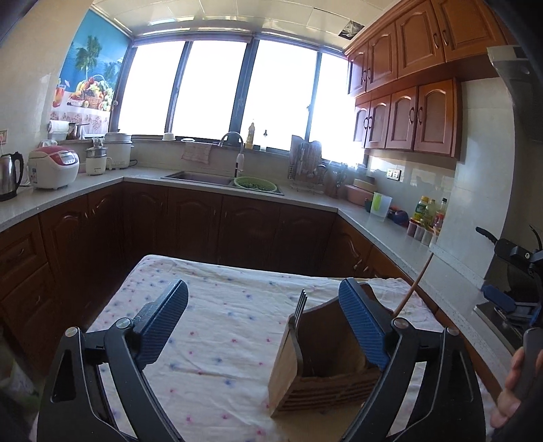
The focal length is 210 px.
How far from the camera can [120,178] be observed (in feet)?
3.677

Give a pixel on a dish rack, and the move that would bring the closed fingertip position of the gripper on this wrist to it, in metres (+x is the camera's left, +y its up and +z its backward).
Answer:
[305, 163], offset (-0.334, 0.484, -1.379)

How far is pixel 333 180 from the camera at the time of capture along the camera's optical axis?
1589mm

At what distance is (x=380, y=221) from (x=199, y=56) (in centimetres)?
215.2

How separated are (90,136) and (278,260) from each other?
1.907 m

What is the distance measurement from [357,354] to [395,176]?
1.669 meters

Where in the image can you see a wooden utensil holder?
[325, 360]

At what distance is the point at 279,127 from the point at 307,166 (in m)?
0.551

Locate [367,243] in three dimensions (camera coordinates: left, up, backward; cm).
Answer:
(-48.6, -9.5, -87.1)

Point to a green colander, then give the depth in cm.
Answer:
(253, 183), 144.9 cm

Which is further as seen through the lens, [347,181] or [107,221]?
[347,181]

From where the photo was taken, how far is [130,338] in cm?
6.1

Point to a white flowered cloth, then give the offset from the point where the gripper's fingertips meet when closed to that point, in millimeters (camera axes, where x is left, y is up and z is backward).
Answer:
(221,322), offset (71, -143, -210)

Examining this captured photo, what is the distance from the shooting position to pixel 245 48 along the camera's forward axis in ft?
4.951

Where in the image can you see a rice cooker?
(54, 167)

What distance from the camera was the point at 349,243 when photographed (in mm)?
1045

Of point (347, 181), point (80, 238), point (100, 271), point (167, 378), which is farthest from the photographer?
point (347, 181)

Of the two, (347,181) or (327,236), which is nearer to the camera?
(327,236)

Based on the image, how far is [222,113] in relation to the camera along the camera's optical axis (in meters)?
1.732

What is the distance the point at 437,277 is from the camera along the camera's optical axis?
0.506m

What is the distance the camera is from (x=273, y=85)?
1656mm

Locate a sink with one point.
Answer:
(200, 177)

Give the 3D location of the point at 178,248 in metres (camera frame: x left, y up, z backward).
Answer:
(0.557, -0.170, -1.322)
